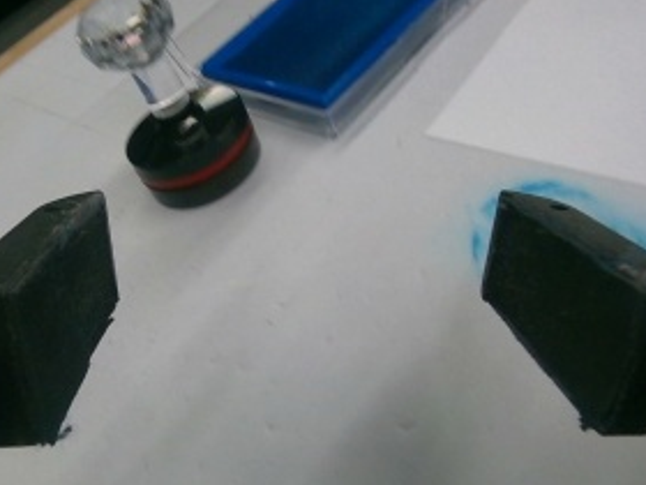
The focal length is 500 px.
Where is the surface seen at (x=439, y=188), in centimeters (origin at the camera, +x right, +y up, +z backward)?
(3.9, 1.8, -17.7)

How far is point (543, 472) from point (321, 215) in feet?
0.339

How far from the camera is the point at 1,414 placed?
6.8 centimetres

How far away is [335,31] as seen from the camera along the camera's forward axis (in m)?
0.231

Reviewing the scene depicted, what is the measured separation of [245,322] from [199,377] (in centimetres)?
2.3

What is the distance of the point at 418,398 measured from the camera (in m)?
0.133

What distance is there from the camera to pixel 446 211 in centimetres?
17.0

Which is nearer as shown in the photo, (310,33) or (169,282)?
(169,282)

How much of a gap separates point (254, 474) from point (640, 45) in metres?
0.200

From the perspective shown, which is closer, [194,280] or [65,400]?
[65,400]

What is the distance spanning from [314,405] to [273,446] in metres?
0.016

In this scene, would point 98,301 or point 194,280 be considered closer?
point 98,301

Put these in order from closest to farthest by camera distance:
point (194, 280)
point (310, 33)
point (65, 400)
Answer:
1. point (65, 400)
2. point (194, 280)
3. point (310, 33)

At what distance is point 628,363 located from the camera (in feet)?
0.248

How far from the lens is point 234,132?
0.193 metres

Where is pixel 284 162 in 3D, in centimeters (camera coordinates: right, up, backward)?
(-1.6, 3.3, -20.6)

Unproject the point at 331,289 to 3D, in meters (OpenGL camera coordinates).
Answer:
(0.002, -0.015, -0.161)

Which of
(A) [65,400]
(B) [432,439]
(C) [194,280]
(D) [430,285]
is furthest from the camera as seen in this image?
(C) [194,280]

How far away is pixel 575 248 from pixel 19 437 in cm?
9.1

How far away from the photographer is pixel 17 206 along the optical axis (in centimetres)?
23.8

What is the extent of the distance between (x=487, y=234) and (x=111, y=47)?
137mm

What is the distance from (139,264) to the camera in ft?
0.624

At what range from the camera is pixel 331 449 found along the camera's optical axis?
0.427 feet
